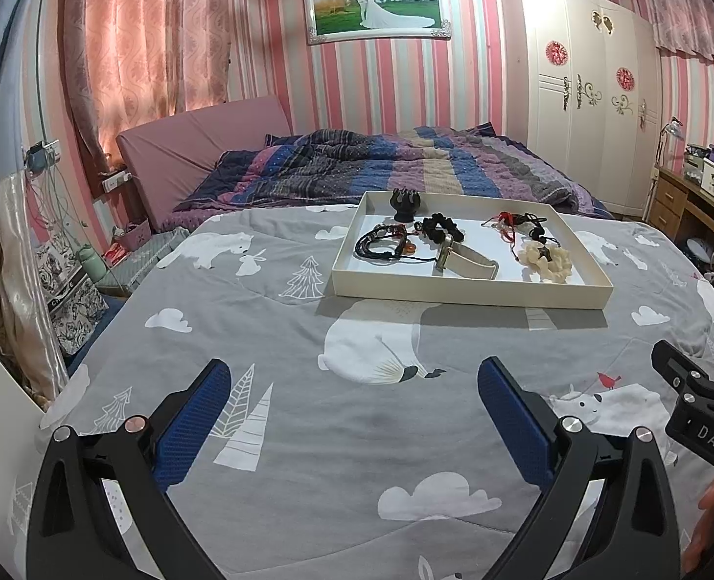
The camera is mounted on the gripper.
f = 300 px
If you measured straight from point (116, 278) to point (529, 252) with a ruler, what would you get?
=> Approximately 1.371 meters.
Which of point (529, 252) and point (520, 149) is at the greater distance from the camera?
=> Point (520, 149) is farther.
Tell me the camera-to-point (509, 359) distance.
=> Somewhere near 0.245 meters.
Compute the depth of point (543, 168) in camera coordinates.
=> Somewhere near 1.415 meters.
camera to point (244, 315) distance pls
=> Its depth is about 0.314 meters.
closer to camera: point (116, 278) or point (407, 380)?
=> Should be point (407, 380).
